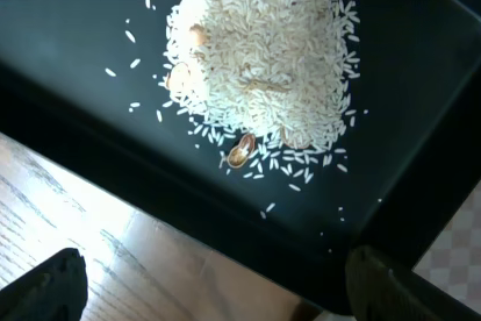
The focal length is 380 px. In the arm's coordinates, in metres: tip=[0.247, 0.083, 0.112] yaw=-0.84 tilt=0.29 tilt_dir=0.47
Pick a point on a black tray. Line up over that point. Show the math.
Black tray: pixel (8, 55)
Going straight down, the gripper lands at: (197, 156)
Offset right in the image ≈ -0.099 m
Offset up in the image ≈ 0.055 m
Image right, in the arm's axes = (cos(yaw), sin(yaw)) = (cos(-0.84), sin(-0.84)) = (0.667, -0.745)
Image up, in the arm's axes = (-sin(yaw), cos(yaw)) = (0.745, 0.667)
Move = offset right × image right + offset up × image up = -0.099 × (0.667, -0.745) + 0.055 × (0.745, 0.667) = (-0.025, 0.110) m
Goal = tip + move = (0.247, 0.083) + (-0.025, 0.110) = (0.222, 0.193) m
Distance to move = √((-0.025)² + 0.110²) = 0.113 m
Already lined up (within 0.02 m)? 0.113 ≥ 0.02, so no
